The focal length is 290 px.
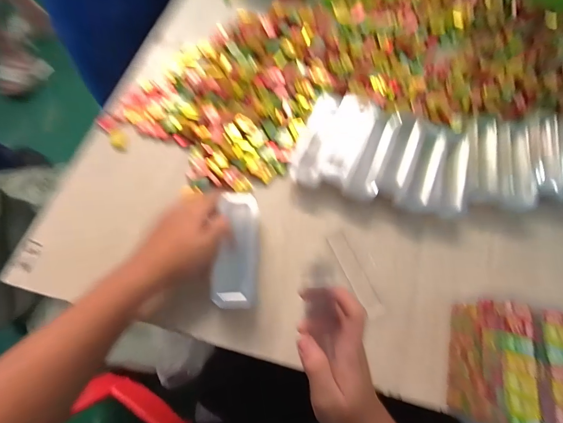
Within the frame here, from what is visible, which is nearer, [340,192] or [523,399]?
[523,399]

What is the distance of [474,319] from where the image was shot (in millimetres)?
303

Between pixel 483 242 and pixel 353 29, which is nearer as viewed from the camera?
pixel 483 242

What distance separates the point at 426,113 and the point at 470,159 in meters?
0.117

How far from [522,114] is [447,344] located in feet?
1.338

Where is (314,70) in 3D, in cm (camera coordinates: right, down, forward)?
(5.9, -23.9, 50.2)

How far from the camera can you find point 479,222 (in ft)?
1.350

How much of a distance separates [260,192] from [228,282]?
156 millimetres

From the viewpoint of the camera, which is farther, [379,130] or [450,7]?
[450,7]

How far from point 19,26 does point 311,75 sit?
5.941ft

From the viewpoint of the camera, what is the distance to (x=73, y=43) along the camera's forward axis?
974 mm

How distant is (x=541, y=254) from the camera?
0.397 m

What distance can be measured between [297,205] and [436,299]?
0.235 m

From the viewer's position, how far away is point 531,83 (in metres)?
0.504

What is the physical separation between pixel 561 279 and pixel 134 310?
1.929 ft

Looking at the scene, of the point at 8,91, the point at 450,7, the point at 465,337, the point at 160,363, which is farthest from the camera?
the point at 8,91

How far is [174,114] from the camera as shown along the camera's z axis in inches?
19.05

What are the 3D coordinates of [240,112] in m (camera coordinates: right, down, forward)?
(-0.061, -0.153, 0.466)

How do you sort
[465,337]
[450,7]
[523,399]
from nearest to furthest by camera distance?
[523,399] < [465,337] < [450,7]

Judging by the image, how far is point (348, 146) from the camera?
1.441 ft

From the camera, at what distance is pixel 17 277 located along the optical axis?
423 millimetres

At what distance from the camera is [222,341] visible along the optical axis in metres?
0.365

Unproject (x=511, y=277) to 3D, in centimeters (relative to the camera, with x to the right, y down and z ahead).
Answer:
(34.6, 9.9, 39.9)
